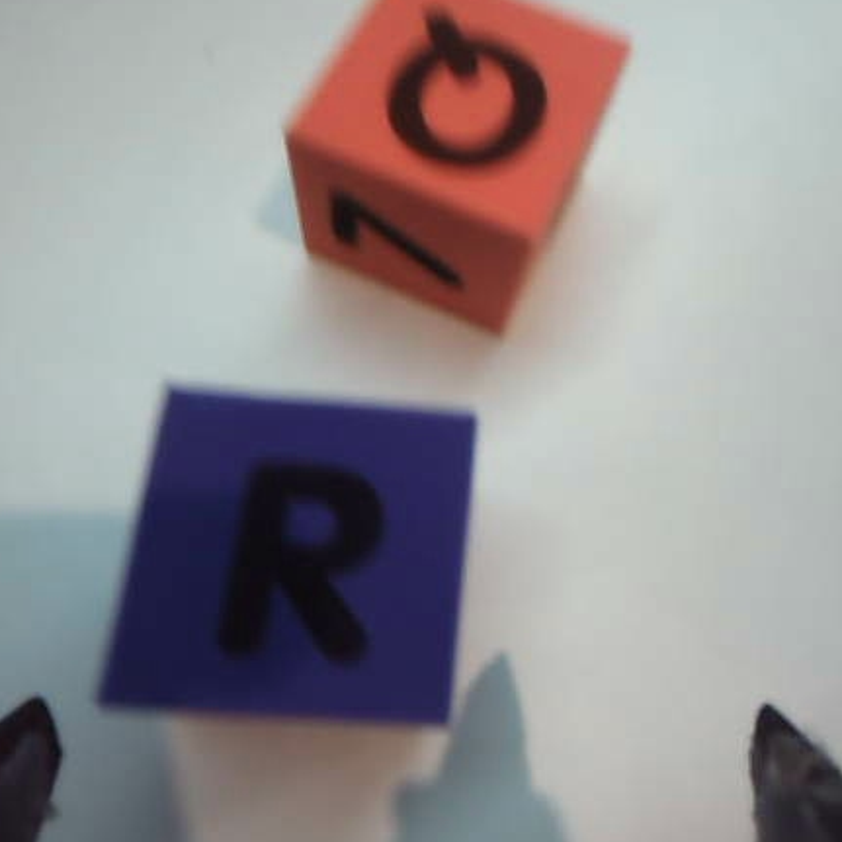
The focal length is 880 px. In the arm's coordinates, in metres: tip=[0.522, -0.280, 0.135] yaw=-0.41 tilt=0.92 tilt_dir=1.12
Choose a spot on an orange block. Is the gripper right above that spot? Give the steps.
Orange block: pixel (440, 139)
Where the gripper would land: (405, 744)
Gap right in the picture: about 0.000 m
Gap up in the picture: about 0.103 m
Picture right, in the arm's axes = (cos(yaw), sin(yaw)) = (cos(-0.41), sin(-0.41)) = (0.917, -0.399)
Picture up, in the arm's axes = (-sin(yaw), cos(yaw)) = (0.399, 0.917)
Move = gap right * picture right + gap up * picture up = 0.000 * (0.917, -0.399) + 0.103 * (0.399, 0.917) = (0.041, 0.094) m
Goal = tip + move = (0.522, -0.280) + (0.041, 0.094) = (0.563, -0.186) m
Distance to move = sqrt(0.041^2 + 0.094^2) = 0.103 m
Lined up (within 0.02 m)? 0.103 >= 0.02, so no
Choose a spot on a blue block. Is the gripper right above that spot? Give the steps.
Blue block: pixel (294, 579)
Where the gripper would land: (405, 744)
Gap right in the picture: about -0.018 m
Gap up in the picture: about 0.022 m
Picture right, in the arm's axes = (cos(yaw), sin(yaw)) = (cos(-0.41), sin(-0.41)) = (0.917, -0.399)
Picture up, in the arm's axes = (-sin(yaw), cos(yaw)) = (0.399, 0.917)
Move = gap right * picture right + gap up * picture up = -0.018 * (0.917, -0.399) + 0.022 * (0.399, 0.917) = (-0.008, 0.027) m
Goal = tip + move = (0.522, -0.280) + (-0.008, 0.027) = (0.514, -0.253) m
Distance to move = sqrt((-0.008)^2 + 0.027^2) = 0.028 m
Lined up (within 0.02 m)? 0.028 >= 0.02, so no
